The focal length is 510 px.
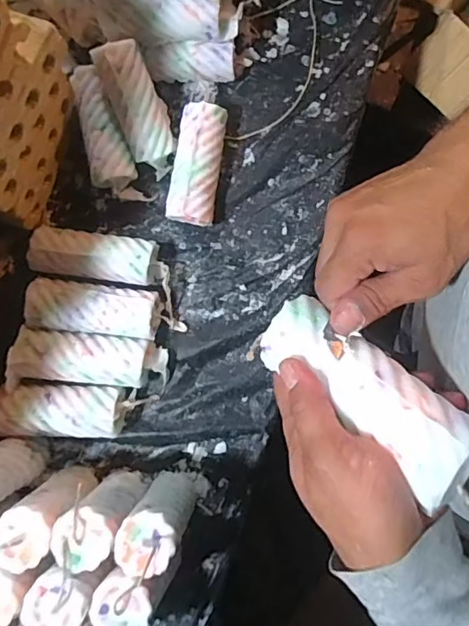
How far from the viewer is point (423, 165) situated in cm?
30.5

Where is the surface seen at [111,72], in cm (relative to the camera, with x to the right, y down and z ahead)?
(-13.6, -26.7, 54.1)

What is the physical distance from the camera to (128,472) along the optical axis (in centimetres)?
62.7

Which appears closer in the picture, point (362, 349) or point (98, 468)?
point (362, 349)

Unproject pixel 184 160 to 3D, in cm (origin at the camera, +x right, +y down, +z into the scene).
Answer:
(-5.8, -17.9, 57.7)

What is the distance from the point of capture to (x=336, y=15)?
1.972ft

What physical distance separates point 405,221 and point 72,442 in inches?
18.94

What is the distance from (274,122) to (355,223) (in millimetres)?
372

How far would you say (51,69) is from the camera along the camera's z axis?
0.50 meters

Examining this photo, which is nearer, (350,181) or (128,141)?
(128,141)

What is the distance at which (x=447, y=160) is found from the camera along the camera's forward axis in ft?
0.98

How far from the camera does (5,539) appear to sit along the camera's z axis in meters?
0.51

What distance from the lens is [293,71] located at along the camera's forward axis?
1.999 ft

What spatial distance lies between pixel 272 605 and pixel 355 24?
134.1 cm

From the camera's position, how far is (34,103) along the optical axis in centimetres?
49.7

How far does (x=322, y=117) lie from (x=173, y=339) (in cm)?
32.6

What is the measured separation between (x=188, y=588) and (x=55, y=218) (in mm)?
441

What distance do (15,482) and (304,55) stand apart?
1.908ft

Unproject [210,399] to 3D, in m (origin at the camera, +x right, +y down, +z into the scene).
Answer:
(-0.025, 0.093, 0.621)

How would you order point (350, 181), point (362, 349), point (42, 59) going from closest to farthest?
point (362, 349) → point (42, 59) → point (350, 181)

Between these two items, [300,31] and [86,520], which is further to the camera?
[300,31]

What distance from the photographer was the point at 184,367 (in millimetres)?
625

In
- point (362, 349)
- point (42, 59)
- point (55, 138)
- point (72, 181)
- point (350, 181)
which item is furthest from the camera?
point (350, 181)
